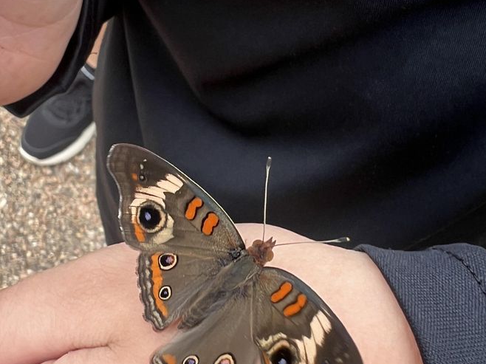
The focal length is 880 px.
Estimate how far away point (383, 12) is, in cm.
52.1
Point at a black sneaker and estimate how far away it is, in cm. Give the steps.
Location: (60, 124)
Endpoints: (33, 162), (93, 70)
Size in the image = √((93 − 33)² + (162 − 70)²) = 110 px
Real size ≈ 13.0 cm
Distance = focal length × real size ÷ size in the image = 880 × 13.0 ÷ 110 = 104.0 cm
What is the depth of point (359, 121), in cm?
56.5
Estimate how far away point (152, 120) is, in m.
0.616
